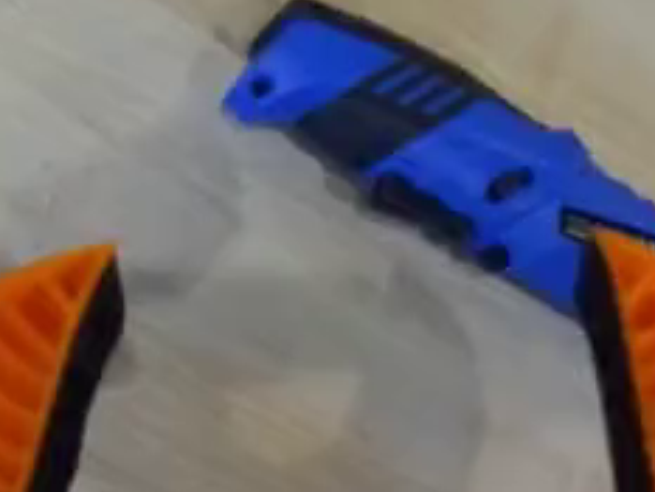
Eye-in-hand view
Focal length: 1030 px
From where the picture was taken, the utility knife at (459, 164) is about 29.8 cm away.
From where the picture was taken, the surface at (498, 465) is about 35.9 cm away.
The camera is separated from the surface at (158, 116) by 32.0 cm.
In this image, the depth of the surface at (68, 102) is roughly 31.0 cm.
